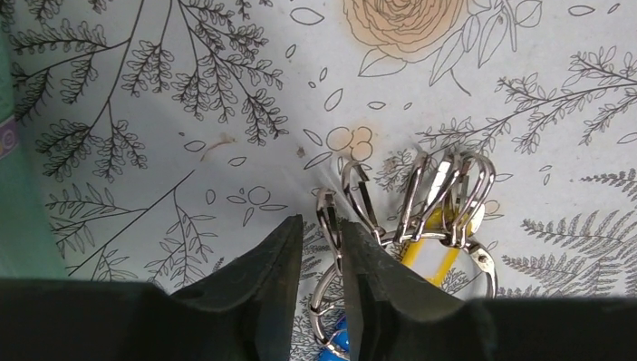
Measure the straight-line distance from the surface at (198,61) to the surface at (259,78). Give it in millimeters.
Roughly 19 millimeters.
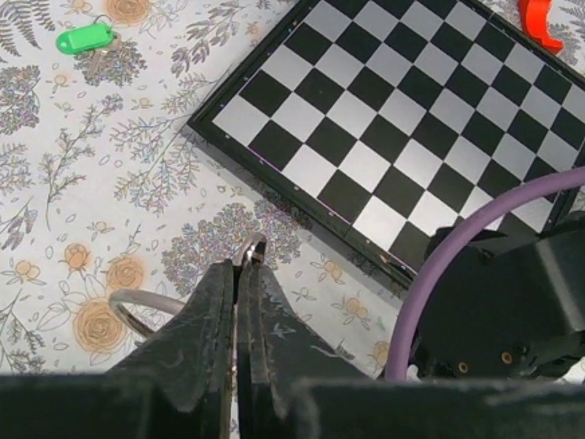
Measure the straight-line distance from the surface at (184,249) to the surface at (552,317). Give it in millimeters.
Roughly 283 millimeters.
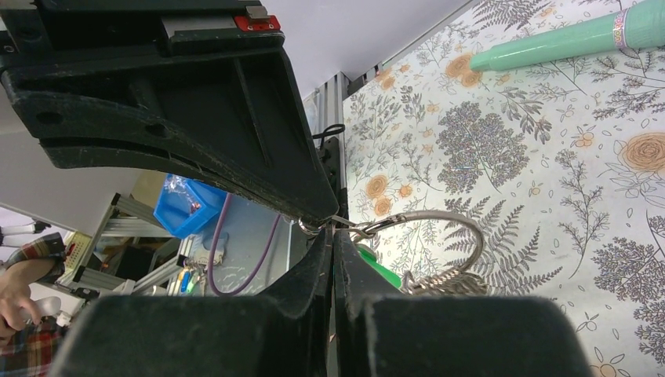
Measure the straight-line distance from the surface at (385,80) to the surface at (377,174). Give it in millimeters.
Roughly 211 millimeters.
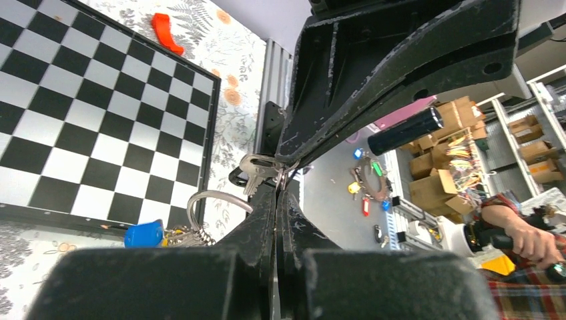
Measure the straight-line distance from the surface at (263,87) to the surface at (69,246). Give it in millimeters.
Roughly 471 millimeters.
